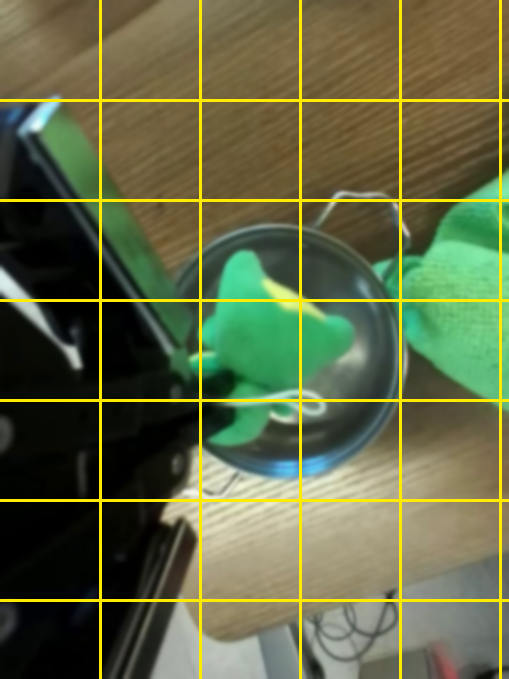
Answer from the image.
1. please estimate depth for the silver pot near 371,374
224 millimeters
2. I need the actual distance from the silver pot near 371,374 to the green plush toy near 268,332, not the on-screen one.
77 millimeters
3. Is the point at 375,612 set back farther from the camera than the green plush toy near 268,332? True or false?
true
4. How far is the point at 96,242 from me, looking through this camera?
92 millimeters
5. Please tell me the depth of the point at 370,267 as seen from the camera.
217 millimeters
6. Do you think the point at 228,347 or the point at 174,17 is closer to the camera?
the point at 228,347
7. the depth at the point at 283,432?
238 millimeters
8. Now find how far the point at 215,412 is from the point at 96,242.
73 millimeters
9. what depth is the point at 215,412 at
152 millimeters
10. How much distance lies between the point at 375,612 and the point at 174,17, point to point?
1017 millimeters
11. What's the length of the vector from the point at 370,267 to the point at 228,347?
82 millimeters
